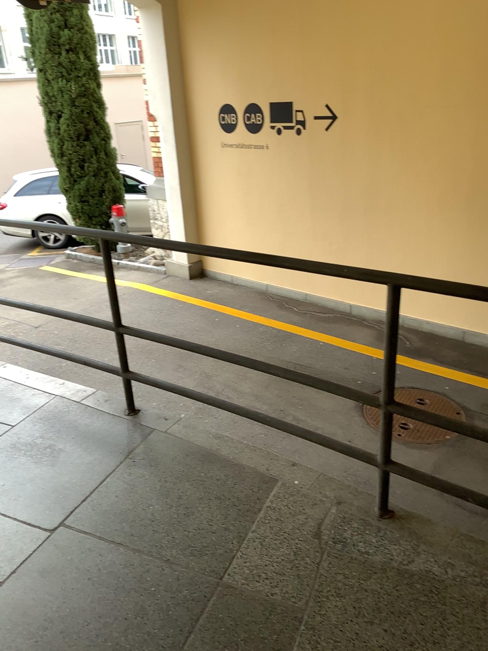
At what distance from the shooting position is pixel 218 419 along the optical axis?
10.6 ft

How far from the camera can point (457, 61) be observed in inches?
179

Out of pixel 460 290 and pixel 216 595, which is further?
pixel 216 595

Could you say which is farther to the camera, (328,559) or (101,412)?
(101,412)

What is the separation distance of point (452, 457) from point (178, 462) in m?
2.05

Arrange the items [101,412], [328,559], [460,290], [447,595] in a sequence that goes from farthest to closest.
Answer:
[101,412]
[328,559]
[447,595]
[460,290]

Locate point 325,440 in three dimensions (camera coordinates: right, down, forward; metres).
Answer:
(0.30, 0.44, 1.95)

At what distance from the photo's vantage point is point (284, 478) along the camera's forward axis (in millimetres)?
2213

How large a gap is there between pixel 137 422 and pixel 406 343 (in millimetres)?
3073

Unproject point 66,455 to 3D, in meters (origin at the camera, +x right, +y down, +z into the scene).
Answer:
(-0.80, 0.62, 2.43)

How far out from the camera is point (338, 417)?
4203mm

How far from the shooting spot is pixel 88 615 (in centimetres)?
168

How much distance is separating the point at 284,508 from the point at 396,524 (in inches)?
16.1

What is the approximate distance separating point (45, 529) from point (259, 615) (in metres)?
0.88

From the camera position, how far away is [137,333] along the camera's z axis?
2461mm

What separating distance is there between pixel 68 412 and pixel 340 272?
1.66 meters

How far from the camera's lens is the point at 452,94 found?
189 inches

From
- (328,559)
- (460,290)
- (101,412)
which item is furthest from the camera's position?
(101,412)

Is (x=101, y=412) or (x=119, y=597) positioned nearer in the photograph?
(x=119, y=597)

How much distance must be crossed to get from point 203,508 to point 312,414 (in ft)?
7.46

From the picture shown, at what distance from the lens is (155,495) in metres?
2.15

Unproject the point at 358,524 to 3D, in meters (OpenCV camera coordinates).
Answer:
(0.42, 0.74, 1.95)

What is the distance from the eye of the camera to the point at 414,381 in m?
4.62
